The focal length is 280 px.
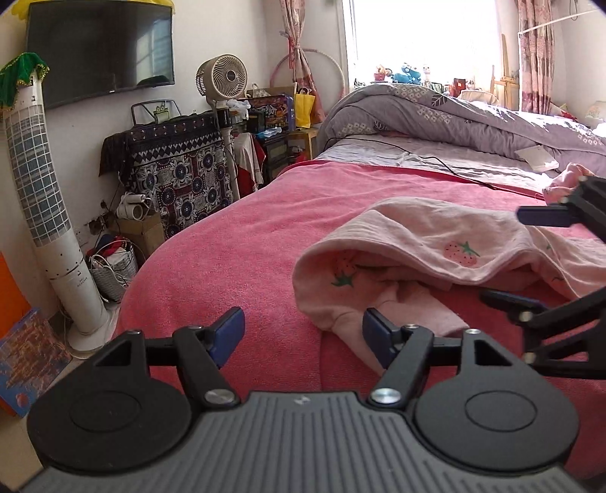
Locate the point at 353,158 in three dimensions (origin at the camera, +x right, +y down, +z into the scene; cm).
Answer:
(13.1, -23.7, 73.5)

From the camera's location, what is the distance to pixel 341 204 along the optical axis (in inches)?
15.71

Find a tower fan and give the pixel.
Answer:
(42, 189)

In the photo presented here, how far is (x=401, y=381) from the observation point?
0.216 ft

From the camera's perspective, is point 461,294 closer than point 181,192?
Yes

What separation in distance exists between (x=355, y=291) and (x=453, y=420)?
13.8 centimetres

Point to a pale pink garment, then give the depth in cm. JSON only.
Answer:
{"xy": [436, 242], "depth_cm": 21.0}

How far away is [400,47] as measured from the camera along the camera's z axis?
2482mm

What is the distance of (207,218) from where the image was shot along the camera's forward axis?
1.130 feet

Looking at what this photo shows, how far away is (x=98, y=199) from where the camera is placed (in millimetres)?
1086

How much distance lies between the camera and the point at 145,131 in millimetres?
1030

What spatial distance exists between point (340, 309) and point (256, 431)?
133mm

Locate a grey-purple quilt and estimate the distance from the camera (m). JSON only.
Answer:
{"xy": [455, 113], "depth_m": 0.927}

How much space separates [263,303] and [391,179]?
0.410m

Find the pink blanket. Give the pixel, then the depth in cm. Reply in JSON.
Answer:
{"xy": [227, 234], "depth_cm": 30.2}

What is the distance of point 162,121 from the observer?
1.146 meters

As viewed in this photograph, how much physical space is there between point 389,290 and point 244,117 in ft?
6.019

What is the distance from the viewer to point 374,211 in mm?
219

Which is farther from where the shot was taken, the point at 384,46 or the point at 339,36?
the point at 384,46

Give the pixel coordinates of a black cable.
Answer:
[436,159]

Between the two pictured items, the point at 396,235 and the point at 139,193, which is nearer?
the point at 396,235

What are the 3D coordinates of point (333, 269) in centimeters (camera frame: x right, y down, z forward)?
(1.9, 1.5, 18.8)
